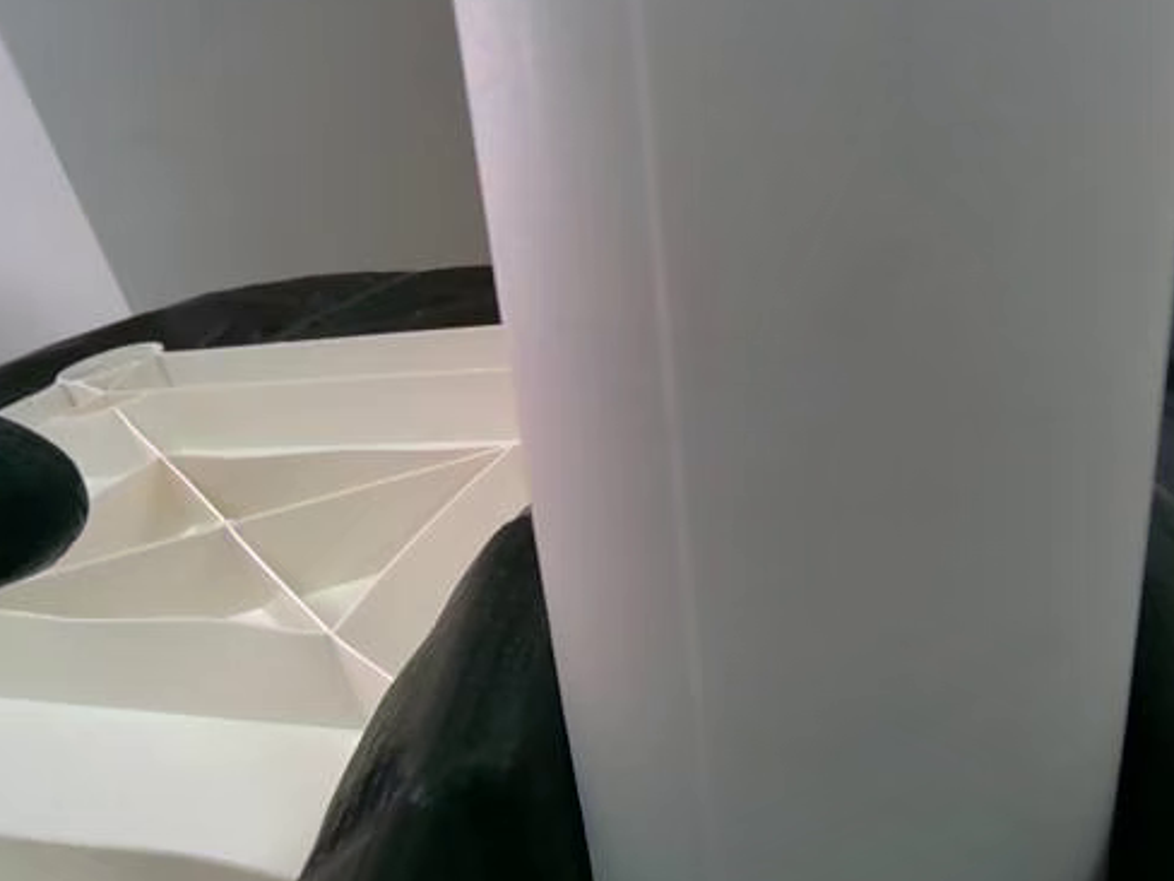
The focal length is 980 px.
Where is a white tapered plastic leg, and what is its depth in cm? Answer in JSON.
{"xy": [912, 34], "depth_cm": 5.1}
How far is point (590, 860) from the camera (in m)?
0.06
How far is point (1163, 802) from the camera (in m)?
0.06
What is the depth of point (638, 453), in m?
0.05
